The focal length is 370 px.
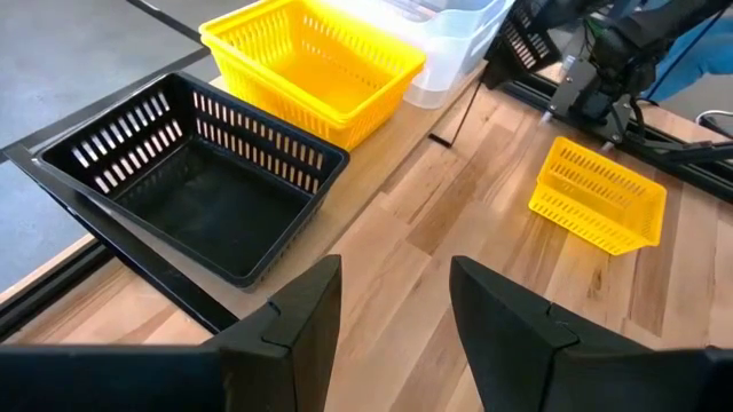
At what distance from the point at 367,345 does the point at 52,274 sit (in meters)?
0.319

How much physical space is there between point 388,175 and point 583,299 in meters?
0.301

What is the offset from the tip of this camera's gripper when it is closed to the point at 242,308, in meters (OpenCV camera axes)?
(-0.089, 0.043, 0.121)

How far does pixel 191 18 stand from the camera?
7.310 feet

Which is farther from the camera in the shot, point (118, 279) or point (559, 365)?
point (118, 279)

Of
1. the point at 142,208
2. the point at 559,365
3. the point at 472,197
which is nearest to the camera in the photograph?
the point at 559,365

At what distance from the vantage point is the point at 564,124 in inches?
24.96

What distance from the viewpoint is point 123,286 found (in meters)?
0.378

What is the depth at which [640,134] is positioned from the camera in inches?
23.70

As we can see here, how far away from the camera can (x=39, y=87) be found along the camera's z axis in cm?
173.7

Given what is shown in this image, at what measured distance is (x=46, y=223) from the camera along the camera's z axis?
134.4 centimetres

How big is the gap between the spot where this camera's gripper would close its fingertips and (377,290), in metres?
0.311

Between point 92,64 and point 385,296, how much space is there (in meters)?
2.224

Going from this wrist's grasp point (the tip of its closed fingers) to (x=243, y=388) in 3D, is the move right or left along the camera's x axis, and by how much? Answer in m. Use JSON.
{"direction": "left", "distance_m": 0.023}

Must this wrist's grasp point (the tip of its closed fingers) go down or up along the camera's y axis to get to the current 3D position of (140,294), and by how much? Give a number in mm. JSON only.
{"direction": "down", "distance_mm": 68}

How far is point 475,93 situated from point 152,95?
532 mm

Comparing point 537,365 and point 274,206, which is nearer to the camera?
point 537,365

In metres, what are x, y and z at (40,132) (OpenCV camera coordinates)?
(-1.418, -0.334, 1.584)

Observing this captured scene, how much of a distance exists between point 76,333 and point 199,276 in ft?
0.738

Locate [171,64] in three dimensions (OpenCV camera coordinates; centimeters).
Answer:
(-105.4, -77.2, 195.9)

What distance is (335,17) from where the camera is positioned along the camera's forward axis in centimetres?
35.0

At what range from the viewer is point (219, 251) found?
0.255 meters

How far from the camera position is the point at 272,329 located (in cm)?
6.3

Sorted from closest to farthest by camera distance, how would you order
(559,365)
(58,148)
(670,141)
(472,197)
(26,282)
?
(559,365)
(58,148)
(26,282)
(472,197)
(670,141)

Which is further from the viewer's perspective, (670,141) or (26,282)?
(670,141)

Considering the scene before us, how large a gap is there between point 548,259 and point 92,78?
7.268 feet

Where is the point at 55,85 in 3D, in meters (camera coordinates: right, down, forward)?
(-1.506, -0.597, 1.761)
